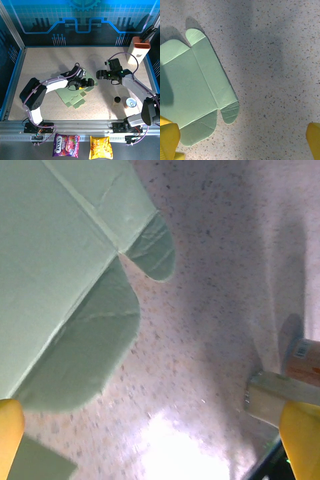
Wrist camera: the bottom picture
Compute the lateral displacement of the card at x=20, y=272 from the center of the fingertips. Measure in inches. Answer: It's 2.3 inches left.
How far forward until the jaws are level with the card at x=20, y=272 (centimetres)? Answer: About 4.4 centimetres, forward only.
